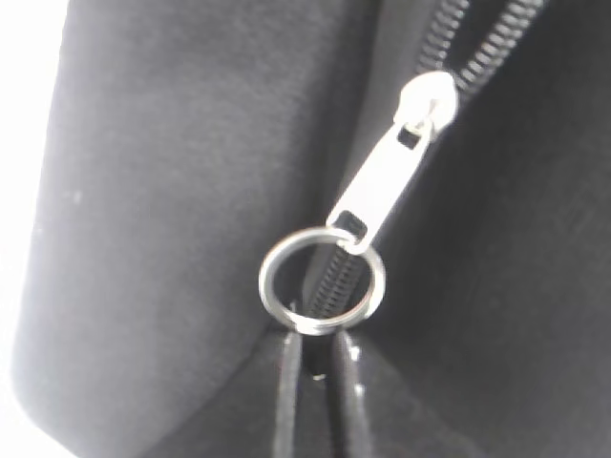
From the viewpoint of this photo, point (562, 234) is 0.114m away.
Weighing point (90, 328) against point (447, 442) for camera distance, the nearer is point (447, 442).
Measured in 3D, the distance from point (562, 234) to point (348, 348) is 0.060m.
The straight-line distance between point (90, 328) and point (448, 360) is 0.093m.
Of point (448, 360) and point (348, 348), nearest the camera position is point (348, 348).
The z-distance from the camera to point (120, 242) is 0.123m.
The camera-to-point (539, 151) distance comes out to 0.116m.
